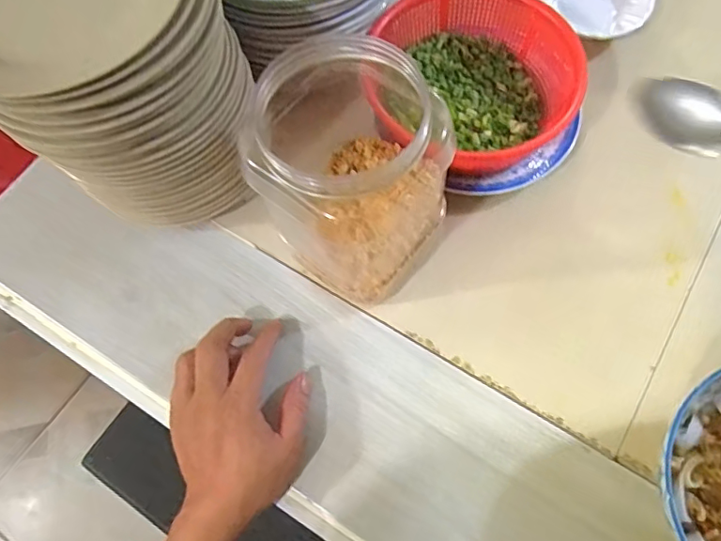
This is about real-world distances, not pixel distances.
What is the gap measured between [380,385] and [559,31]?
0.341 meters

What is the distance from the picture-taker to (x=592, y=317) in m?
0.440

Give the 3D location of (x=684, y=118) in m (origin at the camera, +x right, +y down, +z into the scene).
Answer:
(0.190, -0.089, 0.296)

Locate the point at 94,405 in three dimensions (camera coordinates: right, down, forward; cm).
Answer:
(-68.7, 35.0, 141.9)

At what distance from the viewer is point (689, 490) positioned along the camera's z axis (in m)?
0.341

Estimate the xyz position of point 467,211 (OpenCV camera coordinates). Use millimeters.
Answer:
(98, -53, 474)

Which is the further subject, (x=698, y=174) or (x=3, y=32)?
(x=698, y=174)

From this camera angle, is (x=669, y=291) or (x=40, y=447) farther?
(x=40, y=447)

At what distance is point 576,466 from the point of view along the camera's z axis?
0.394 m

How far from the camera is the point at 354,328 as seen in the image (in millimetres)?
448

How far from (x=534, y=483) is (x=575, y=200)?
0.813ft

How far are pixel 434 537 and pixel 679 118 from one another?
32.9cm

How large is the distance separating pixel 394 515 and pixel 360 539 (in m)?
0.032

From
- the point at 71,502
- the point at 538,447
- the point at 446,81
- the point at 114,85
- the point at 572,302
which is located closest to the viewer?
the point at 114,85

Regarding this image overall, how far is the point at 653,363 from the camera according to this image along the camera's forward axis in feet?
1.362

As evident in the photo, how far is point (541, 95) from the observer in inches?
19.32

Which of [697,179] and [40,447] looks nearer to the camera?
[697,179]

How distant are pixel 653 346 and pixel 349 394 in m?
0.254

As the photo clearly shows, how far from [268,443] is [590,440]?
246 mm

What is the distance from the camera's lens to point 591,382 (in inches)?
16.47

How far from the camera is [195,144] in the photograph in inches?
16.04

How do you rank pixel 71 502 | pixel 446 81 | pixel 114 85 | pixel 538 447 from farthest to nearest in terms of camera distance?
pixel 71 502
pixel 446 81
pixel 538 447
pixel 114 85

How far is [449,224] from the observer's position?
1.543ft
